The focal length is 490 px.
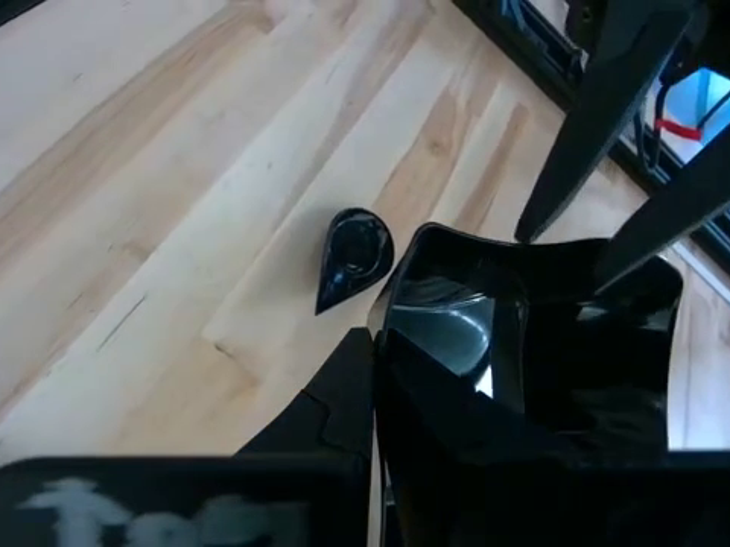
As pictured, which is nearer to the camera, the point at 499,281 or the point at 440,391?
the point at 440,391

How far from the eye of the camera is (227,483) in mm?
33

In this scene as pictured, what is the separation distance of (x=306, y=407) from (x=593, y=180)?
523 mm

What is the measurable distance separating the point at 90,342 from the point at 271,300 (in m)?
0.098

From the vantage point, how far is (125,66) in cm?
28.7

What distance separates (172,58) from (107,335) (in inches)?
7.14

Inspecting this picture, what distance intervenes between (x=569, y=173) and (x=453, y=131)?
33.9cm

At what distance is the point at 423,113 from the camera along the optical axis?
1.362ft

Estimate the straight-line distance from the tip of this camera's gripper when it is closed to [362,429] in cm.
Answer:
4.6

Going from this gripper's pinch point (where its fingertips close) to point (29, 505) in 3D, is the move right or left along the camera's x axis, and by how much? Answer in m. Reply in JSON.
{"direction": "left", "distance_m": 0.027}

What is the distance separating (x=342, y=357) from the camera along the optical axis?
8.8cm

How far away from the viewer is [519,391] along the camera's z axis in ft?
0.459

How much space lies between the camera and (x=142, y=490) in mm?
32

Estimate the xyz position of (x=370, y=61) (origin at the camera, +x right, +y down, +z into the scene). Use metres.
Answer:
(0.004, -0.173, 0.402)

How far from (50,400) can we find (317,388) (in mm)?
199

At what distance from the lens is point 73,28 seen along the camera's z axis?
0.910ft

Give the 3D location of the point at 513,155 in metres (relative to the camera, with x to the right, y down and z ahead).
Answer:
(0.135, -0.108, 0.461)

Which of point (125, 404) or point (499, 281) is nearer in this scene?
point (499, 281)

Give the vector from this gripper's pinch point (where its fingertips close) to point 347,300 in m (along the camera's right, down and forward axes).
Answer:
(-0.016, -0.001, 0.206)

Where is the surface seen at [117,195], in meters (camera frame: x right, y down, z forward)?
(-0.135, -0.043, 0.260)

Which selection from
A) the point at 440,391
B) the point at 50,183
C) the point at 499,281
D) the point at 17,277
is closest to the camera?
the point at 440,391

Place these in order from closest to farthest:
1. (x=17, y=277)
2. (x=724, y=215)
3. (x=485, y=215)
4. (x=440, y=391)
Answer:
(x=440, y=391) < (x=17, y=277) < (x=485, y=215) < (x=724, y=215)

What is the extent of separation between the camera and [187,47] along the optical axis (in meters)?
0.314

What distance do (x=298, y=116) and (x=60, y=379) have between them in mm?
223

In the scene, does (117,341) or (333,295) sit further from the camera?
(333,295)

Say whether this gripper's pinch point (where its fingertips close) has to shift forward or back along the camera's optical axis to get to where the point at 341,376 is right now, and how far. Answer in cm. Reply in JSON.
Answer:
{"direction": "back", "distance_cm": 3.0}

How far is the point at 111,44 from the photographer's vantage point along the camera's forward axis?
28.7cm
